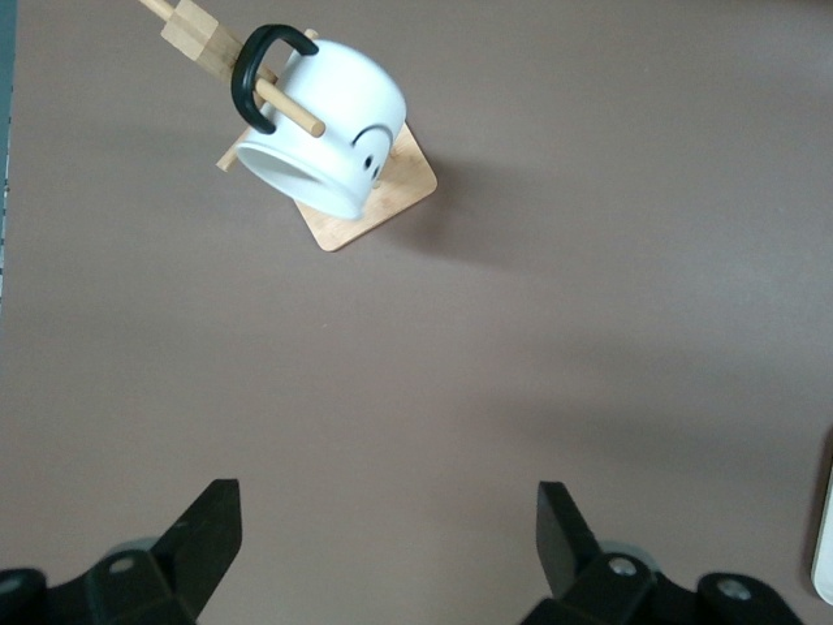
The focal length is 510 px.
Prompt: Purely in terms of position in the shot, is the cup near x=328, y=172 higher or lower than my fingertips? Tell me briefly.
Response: The cup near x=328, y=172 is higher in the shot.

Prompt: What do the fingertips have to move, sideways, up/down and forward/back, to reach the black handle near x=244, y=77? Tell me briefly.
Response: 8.8 centimetres left, 18.5 centimetres up and 13.0 centimetres forward in the gripper frame.

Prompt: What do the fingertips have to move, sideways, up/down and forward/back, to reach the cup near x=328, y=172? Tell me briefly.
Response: 4.6 centimetres left, 13.8 centimetres up and 15.8 centimetres forward in the gripper frame.

